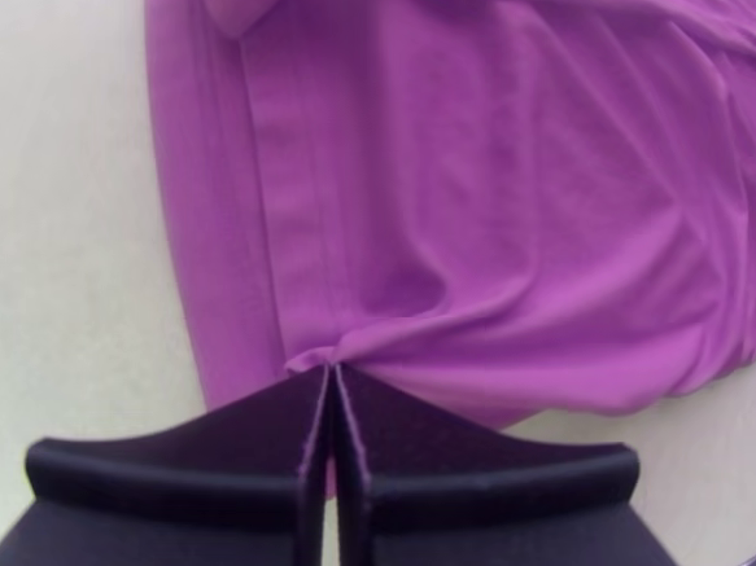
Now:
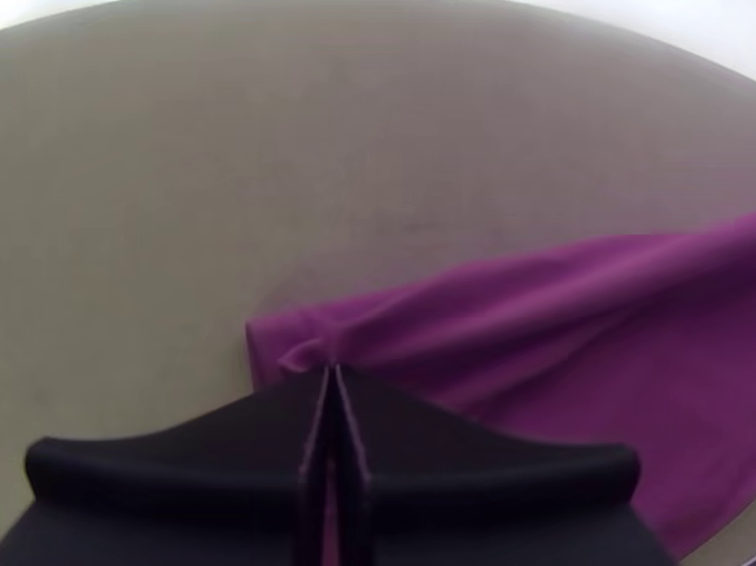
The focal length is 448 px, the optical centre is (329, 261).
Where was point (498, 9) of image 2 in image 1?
out of view
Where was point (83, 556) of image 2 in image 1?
on the gripper
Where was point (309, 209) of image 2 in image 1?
out of view
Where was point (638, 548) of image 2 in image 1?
on the gripper
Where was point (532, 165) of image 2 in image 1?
out of view
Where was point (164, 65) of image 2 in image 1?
out of view
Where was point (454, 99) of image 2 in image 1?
out of view
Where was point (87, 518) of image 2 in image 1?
on the gripper
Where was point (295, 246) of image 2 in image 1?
out of view
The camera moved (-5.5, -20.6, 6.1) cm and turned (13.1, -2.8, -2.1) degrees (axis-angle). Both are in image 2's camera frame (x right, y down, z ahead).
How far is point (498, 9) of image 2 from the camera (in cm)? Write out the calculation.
Match in image 1: out of view, so can't triangulate
Depth ≈ 21.7 cm
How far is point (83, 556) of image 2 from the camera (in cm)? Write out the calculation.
Match in image 1: it moves with the camera, so can't triangulate
Depth ≈ 3.2 cm
